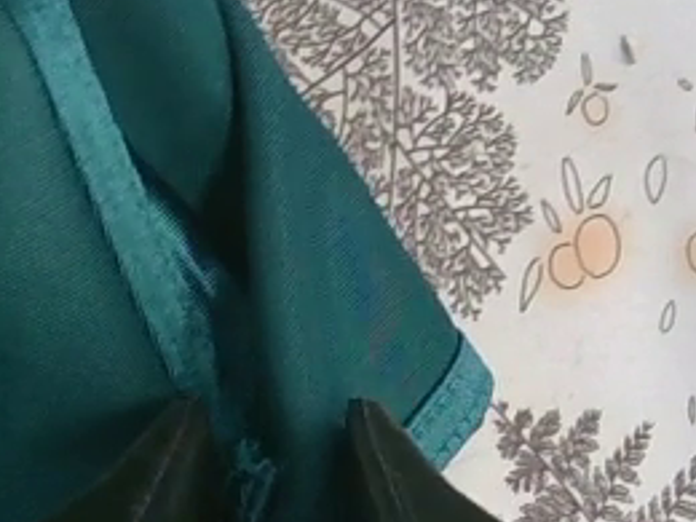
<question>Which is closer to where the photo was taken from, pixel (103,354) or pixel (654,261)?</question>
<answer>pixel (103,354)</answer>
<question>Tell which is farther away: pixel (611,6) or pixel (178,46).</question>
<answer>pixel (611,6)</answer>
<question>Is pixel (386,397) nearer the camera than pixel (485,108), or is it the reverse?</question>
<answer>pixel (386,397)</answer>
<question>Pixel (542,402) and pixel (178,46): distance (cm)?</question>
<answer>9.0</answer>
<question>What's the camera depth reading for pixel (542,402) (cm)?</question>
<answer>18.8</answer>
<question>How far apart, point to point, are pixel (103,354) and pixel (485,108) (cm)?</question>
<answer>8.2</answer>
